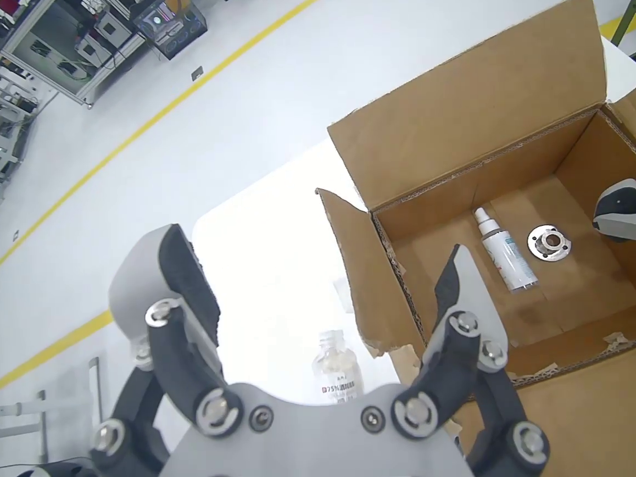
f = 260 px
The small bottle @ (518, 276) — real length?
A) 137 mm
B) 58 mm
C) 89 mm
A) 137 mm
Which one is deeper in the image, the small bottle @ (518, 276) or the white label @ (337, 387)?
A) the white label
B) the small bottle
A) the white label
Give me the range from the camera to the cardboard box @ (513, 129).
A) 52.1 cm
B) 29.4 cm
B) 29.4 cm
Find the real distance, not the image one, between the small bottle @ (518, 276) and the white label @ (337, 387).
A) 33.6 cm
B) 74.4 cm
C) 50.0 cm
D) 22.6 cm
A) 33.6 cm
